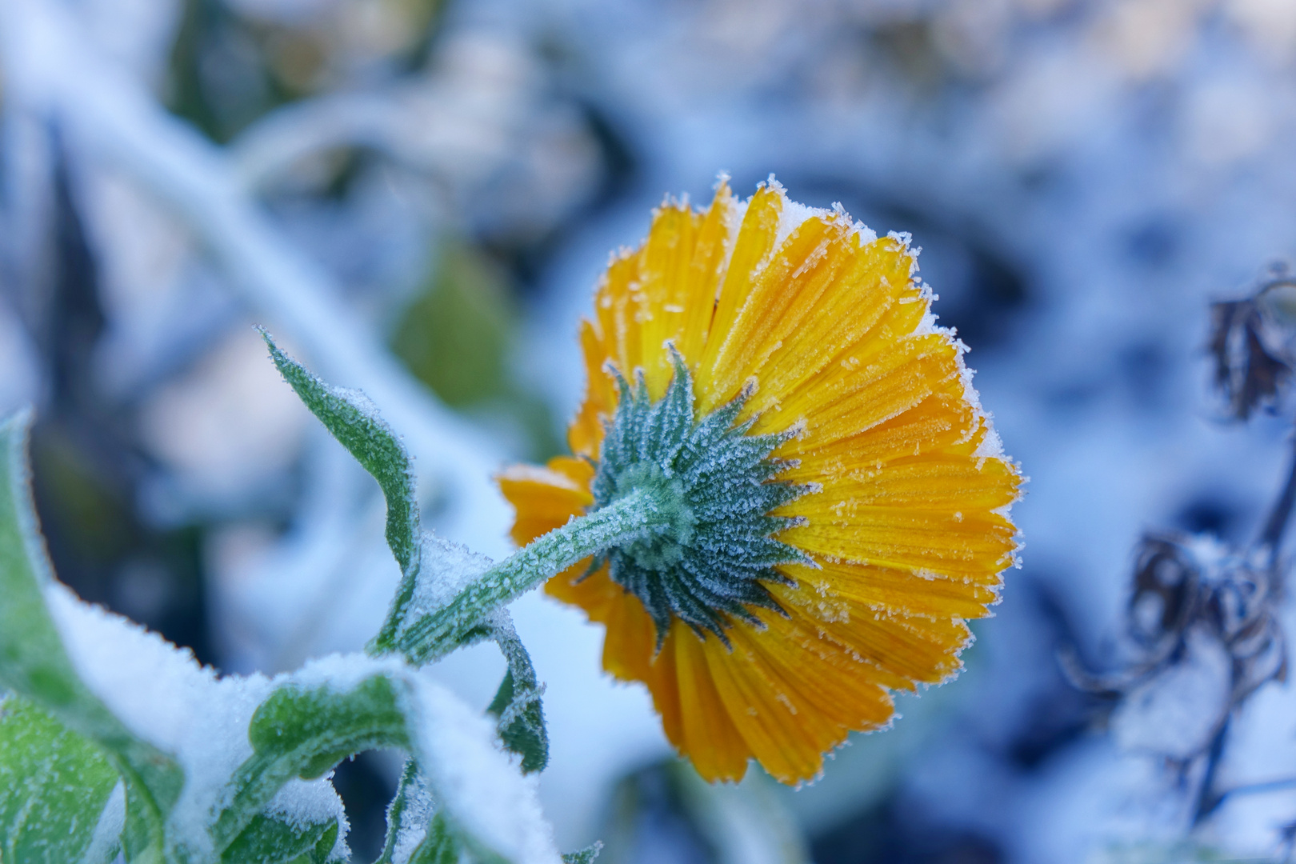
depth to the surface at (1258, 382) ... 13.1 cm.
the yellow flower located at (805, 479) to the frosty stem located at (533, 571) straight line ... 2.7 cm.
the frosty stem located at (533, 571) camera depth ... 10.1 cm.
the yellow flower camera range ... 11.4 cm.
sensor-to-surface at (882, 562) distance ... 10.8 cm.
